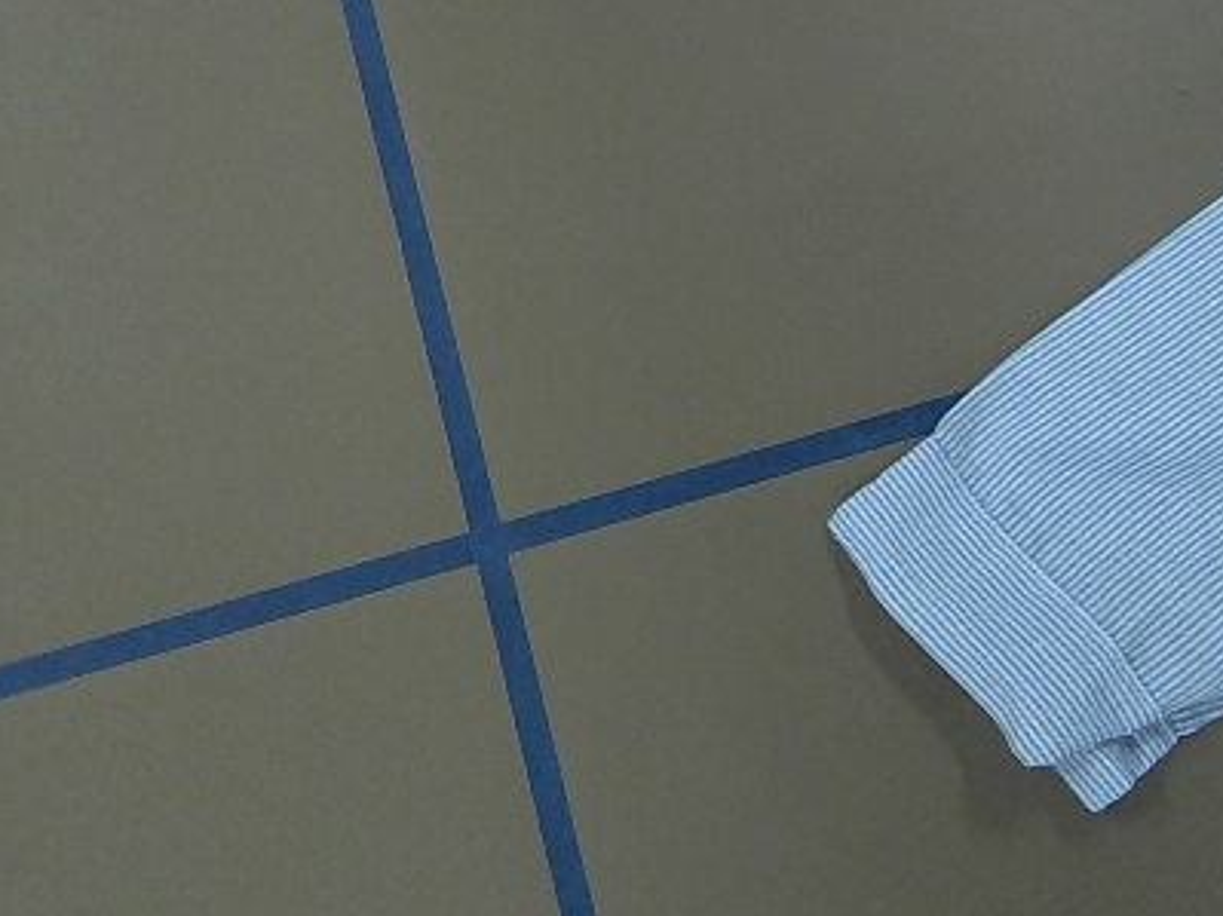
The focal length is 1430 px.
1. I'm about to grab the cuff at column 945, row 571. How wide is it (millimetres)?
approx. 41 mm
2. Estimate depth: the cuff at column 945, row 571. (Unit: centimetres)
approx. 43.2 cm
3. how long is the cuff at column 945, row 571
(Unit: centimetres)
approx. 11.3 cm
